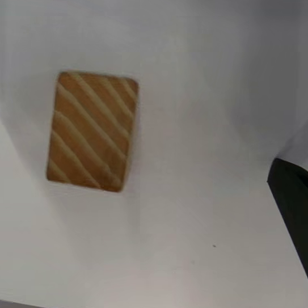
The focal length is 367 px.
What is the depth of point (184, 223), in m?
0.178
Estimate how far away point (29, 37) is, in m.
0.108
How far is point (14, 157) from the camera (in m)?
0.161
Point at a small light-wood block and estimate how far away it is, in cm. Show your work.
Pixel: (93, 131)
Edge pixels: (85, 187), (99, 74)
Apparent size = √((99 - 85)² + (187 - 74)²) = 114 px
Actual size ≈ 3.6 cm
Distance = focal length × actual size / apparent size = 367 × 3.6 / 114 = 11.6 cm
